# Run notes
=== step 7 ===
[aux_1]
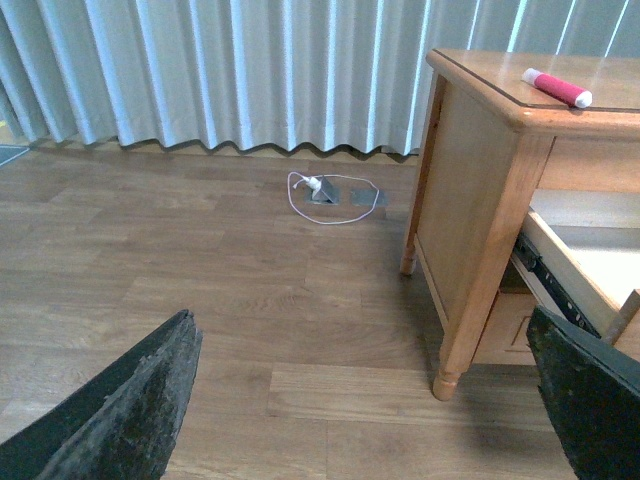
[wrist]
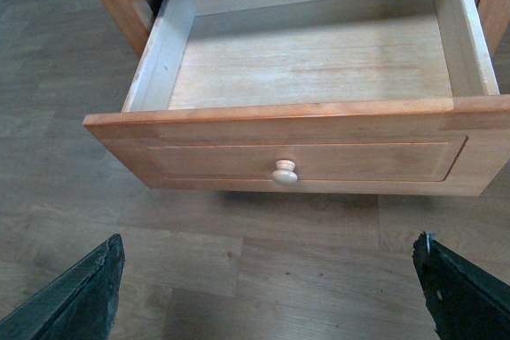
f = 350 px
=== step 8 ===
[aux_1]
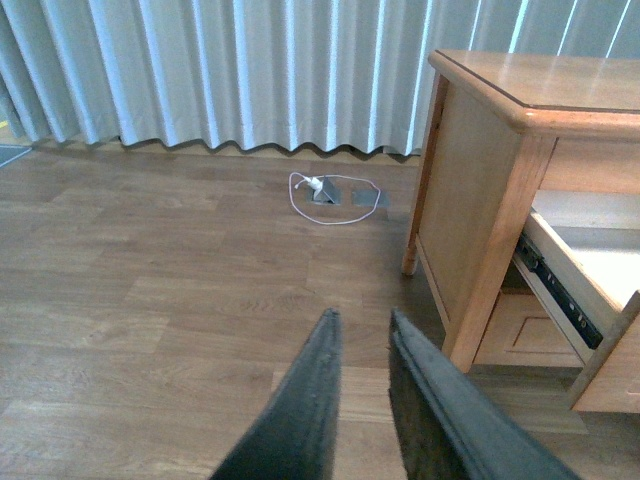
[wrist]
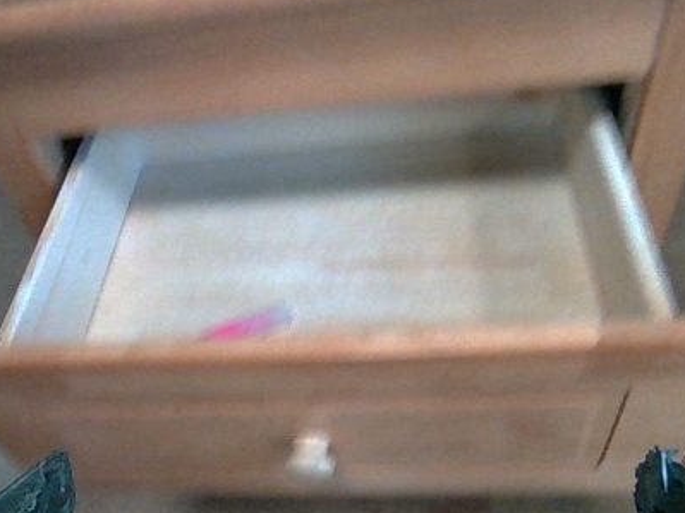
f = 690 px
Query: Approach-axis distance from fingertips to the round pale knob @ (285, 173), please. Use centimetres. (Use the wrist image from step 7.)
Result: 20.2
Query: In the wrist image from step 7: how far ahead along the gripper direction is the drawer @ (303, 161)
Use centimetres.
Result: 21.5
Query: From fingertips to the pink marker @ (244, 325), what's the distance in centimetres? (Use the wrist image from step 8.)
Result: 35.3
